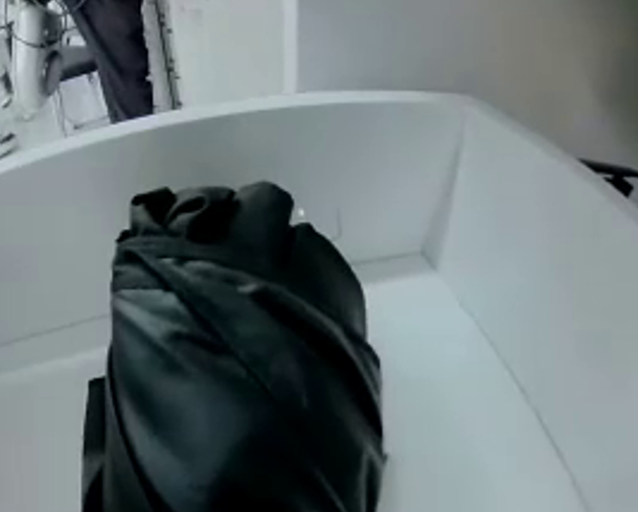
Find the depth of the open white drawer near column 541, row 431.
Answer: 135 mm or so.
The black folded umbrella near column 242, row 407 or pixel column 275, row 118, which one's closer?
Answer: The black folded umbrella near column 242, row 407 is nearer the lens.
In this image, which is closer: pixel column 194, row 137 or pixel column 421, row 233?
Answer: Pretty sure it's pixel column 194, row 137.
What distance separates pixel column 237, row 173 from the camera?
Answer: 138 mm.
Depth check: is pixel column 459, row 384 in front of pixel column 414, row 271 from the camera's point of view? Answer yes or no.
Answer: yes
how far away is pixel column 536, row 338 from the camera in this shot
Answer: Around 143 mm.
